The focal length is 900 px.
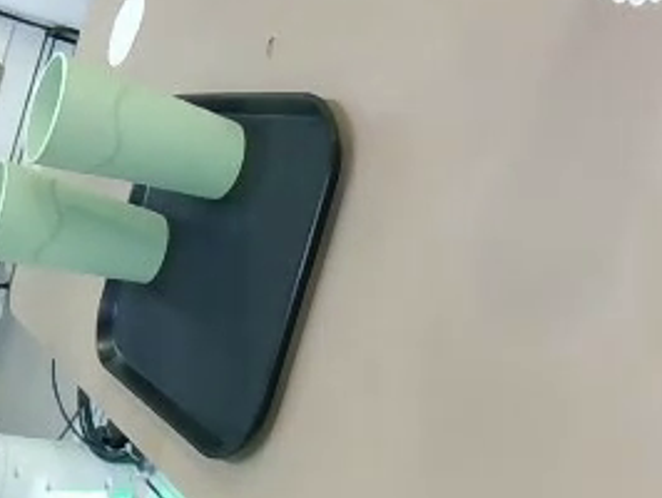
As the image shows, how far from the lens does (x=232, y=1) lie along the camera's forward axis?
80.3 cm

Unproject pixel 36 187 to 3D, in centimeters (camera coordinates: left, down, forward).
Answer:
(23.7, -5.2, 70.7)

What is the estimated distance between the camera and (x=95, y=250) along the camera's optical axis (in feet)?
2.457

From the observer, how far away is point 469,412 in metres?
0.449

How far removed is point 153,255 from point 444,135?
13.83 inches

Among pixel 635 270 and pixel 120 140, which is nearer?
pixel 635 270

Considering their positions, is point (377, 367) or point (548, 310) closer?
point (548, 310)

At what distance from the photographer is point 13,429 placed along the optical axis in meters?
3.922

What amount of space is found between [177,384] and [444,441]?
0.310 m

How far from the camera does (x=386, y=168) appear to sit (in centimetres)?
55.5

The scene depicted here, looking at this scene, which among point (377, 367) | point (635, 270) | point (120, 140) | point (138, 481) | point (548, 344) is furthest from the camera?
point (138, 481)

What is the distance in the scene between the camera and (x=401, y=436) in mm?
485

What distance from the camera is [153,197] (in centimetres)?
84.2

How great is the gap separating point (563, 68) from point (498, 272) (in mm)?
110

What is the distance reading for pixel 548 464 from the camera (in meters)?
0.398

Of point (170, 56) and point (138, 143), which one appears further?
point (170, 56)

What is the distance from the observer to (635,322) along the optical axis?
14.97 inches

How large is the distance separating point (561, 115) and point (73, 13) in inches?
164.52

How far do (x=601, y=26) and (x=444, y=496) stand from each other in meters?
0.250

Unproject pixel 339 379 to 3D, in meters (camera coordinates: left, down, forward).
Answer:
(-0.006, 0.078, 0.544)

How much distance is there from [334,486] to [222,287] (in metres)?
0.219

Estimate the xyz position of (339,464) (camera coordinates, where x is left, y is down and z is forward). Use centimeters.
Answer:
(-0.7, 12.6, 52.3)

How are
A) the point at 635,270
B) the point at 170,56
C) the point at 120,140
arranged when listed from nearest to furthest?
the point at 635,270 → the point at 120,140 → the point at 170,56
